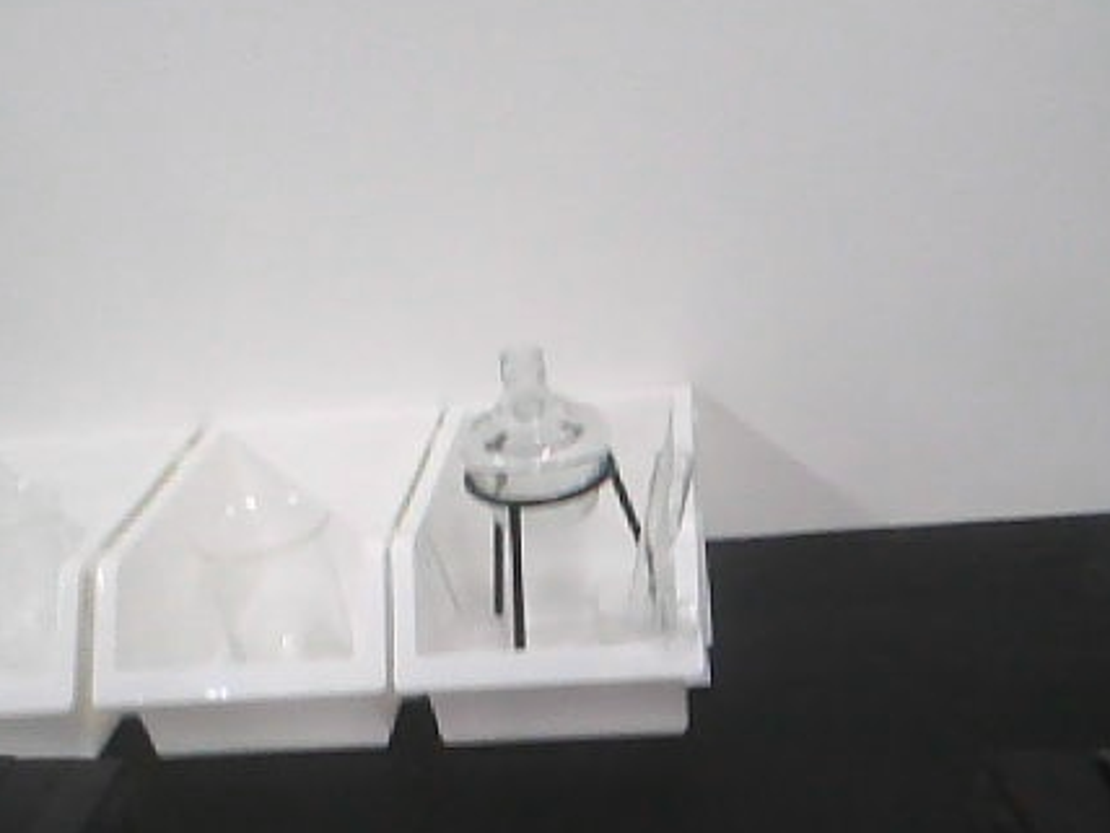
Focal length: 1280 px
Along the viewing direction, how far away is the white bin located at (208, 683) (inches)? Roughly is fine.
It's about 25 in away.
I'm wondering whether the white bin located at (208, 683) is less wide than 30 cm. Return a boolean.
True
